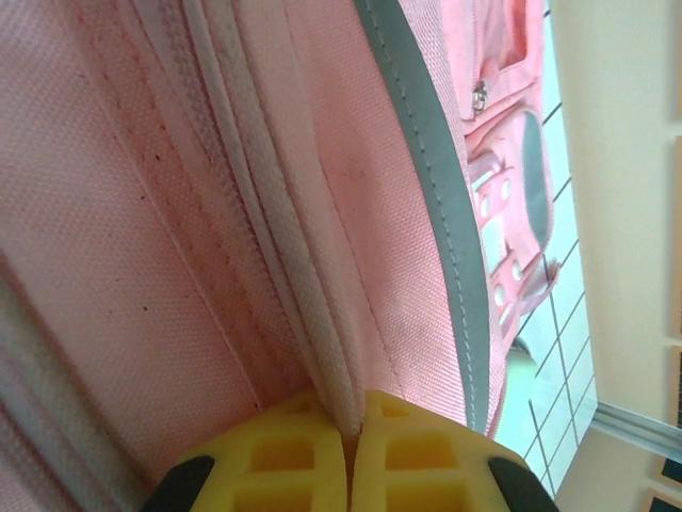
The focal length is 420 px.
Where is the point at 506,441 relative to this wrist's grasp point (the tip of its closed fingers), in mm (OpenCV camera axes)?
(211, 197, 436)

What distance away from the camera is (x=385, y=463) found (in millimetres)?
64

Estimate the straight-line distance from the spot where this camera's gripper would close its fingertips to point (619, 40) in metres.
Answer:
0.516

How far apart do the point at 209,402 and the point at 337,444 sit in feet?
0.089

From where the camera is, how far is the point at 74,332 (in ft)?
0.225

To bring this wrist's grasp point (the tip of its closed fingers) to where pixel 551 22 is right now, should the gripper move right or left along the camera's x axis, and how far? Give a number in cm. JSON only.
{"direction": "right", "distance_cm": 22.5}

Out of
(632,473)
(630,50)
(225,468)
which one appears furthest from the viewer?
(632,473)

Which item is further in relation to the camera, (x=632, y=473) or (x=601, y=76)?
(x=632, y=473)

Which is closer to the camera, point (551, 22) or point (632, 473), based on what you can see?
point (551, 22)

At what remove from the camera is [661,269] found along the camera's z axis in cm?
56.8

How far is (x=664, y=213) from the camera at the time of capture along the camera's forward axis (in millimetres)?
518

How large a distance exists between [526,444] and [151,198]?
64.4cm

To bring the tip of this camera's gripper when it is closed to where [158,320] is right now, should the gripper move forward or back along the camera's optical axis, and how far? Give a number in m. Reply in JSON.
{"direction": "back", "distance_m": 0.019}

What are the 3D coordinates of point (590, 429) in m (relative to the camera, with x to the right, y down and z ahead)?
(0.504, 0.341, 0.835)

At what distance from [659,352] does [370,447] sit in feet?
2.582

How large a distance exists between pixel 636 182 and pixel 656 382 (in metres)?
0.397

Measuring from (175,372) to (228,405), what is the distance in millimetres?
13

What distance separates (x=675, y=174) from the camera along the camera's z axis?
19.00 inches

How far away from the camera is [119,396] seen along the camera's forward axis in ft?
0.239

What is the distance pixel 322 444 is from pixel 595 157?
580mm

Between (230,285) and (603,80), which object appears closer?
(230,285)

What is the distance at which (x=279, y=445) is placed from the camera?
2.82 inches

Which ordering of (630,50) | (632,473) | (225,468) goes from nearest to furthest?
(225,468), (630,50), (632,473)

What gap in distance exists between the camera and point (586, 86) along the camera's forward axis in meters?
0.478

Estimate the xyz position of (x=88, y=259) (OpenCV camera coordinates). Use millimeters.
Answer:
(-41, 0, 69)

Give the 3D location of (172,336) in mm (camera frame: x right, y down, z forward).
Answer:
(-30, 14, 76)

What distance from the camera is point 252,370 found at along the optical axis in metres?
0.083
